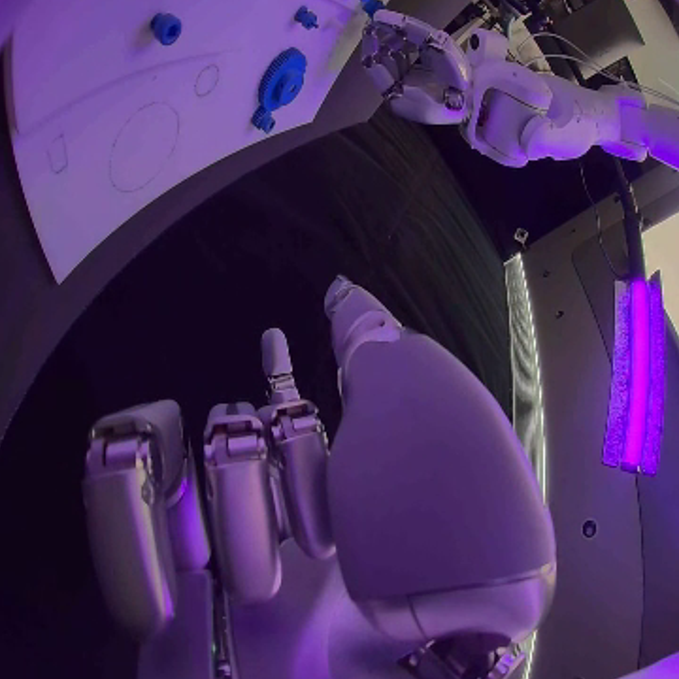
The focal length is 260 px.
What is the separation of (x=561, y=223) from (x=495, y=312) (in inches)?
65.28

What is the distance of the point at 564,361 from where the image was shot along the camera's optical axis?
1401 mm

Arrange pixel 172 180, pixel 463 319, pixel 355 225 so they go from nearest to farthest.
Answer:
pixel 172 180, pixel 355 225, pixel 463 319

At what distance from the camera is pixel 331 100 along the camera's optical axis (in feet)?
1.286

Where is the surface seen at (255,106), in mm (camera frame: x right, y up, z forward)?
(-91, 203, 230)

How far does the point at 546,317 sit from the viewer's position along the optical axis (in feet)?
5.802

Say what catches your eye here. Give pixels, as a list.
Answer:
- glowing light strip [634,370]

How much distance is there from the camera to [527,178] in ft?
7.114

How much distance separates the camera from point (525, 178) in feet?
7.151

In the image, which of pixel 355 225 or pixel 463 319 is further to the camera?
pixel 463 319

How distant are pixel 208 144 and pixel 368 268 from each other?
2.282 feet

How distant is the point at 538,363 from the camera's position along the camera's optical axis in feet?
5.247

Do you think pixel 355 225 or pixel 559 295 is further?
pixel 559 295

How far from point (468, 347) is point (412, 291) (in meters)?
0.477

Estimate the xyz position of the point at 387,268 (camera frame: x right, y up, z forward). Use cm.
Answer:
(18.1, 21.8, 95.5)

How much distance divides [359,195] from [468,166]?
2269mm

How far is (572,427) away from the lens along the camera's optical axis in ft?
3.663

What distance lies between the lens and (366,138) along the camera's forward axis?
4.165 feet
